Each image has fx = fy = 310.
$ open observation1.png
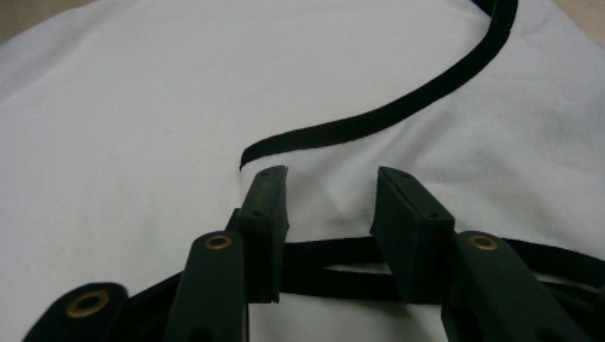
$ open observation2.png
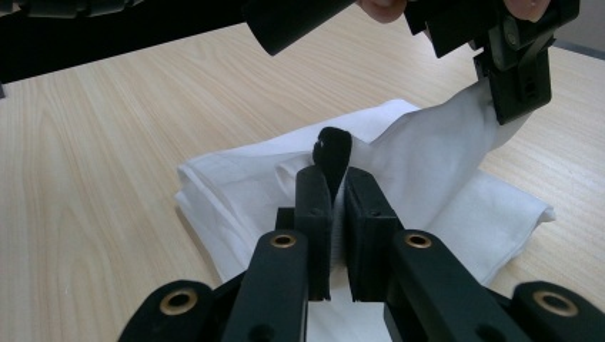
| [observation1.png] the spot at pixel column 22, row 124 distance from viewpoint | 0.148 metres |
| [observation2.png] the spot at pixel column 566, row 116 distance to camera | 0.277 metres |
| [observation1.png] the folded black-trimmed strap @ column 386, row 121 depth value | 0.135 metres |
